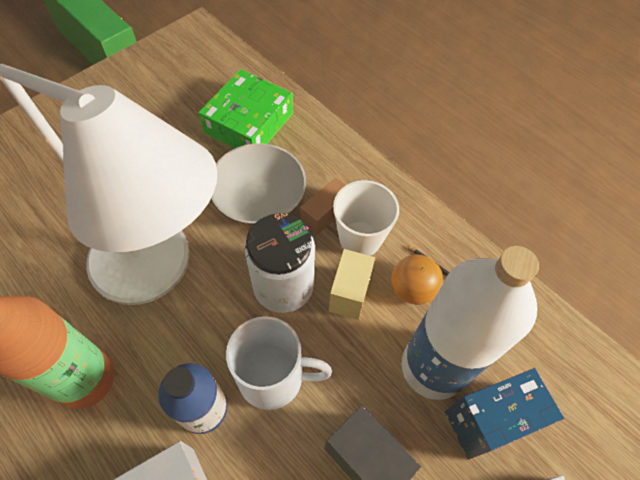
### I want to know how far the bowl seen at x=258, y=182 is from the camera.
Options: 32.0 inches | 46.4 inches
32.0 inches

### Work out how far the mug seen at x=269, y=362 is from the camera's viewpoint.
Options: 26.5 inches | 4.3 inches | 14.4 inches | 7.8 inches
26.5 inches

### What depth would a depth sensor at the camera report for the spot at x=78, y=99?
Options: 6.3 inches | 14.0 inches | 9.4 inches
14.0 inches

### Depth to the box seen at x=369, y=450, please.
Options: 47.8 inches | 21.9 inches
21.9 inches

